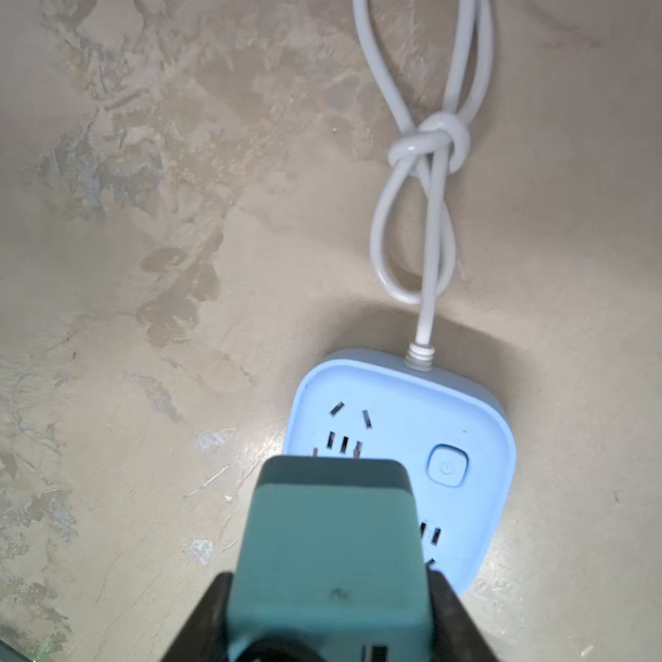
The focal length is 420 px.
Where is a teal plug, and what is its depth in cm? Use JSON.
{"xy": [331, 579], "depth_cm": 8.2}
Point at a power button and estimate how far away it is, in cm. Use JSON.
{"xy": [447, 460], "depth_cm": 17.2}
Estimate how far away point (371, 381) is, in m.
0.174
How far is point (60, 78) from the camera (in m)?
0.217
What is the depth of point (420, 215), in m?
0.184
